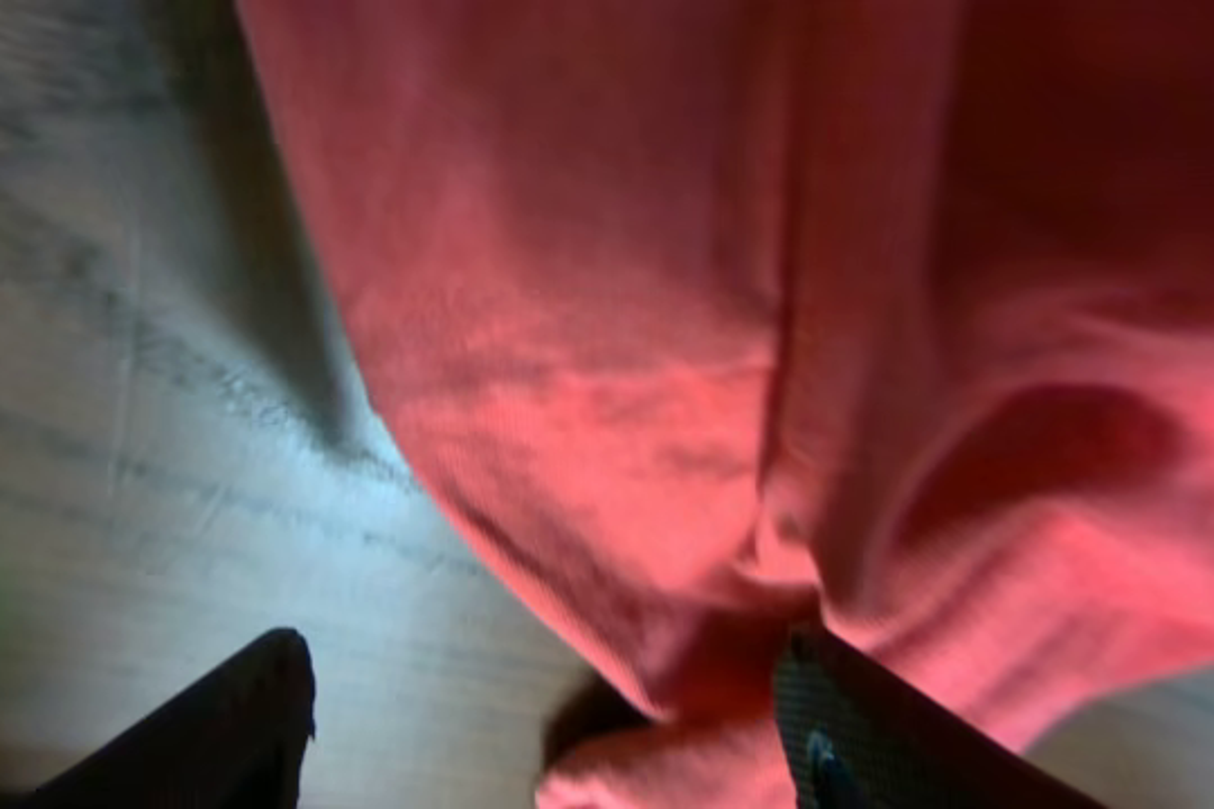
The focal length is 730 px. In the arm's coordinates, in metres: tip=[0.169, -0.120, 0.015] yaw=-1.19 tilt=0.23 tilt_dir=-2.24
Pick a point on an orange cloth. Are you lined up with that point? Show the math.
Orange cloth: at (792, 270)
Spot straight below the gripper: (521, 522)
Offset right in the image ~ 0.036 m
Offset up in the image ~ 0.042 m
Image right, in the arm's axes = (cos(yaw), sin(yaw)) = (cos(-1.19), sin(-1.19)) = (0.372, -0.928)
Image up, in the arm's axes = (-sin(yaw), cos(yaw)) = (0.928, 0.372)
Move = offset right * image right + offset up * image up = 0.036 * (0.372, -0.928) + 0.042 * (0.928, 0.372) = (0.052, -0.018) m
New position = tip + move = (0.169, -0.120) + (0.052, -0.018) = (0.221, -0.138) m
Length of the move = sqrt(0.052**2 + (-0.018)**2) = 0.055 m
Lined up (within 0.02 m)? 0.055 >= 0.02, so no
